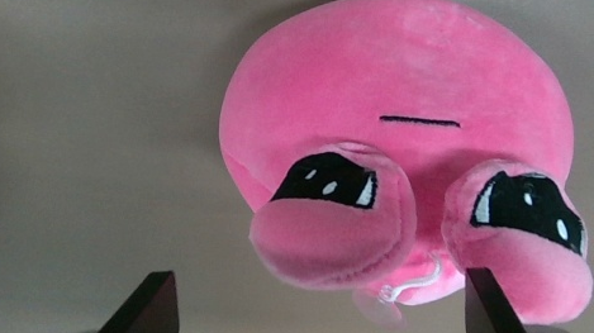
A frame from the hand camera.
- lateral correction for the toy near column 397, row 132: right
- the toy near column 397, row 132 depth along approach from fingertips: 4.4 centimeters
